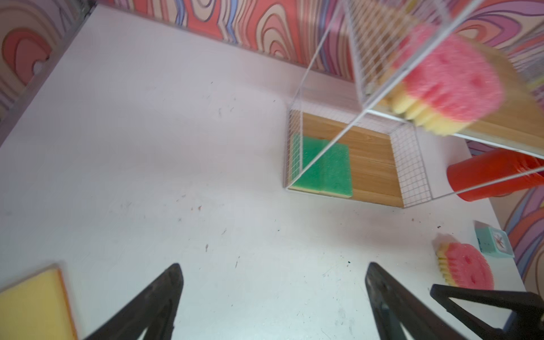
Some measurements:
### Question for the scene: gripper goes 20 centimeters ahead in its facing direction — is the resting green sponge at (327, 178) still beyond it? Reply YES or NO.
YES.

### How far left or right should I steer the arm to line up with the resting green sponge at (327, 178) in cm? Number only. Count right as positive.
11.3

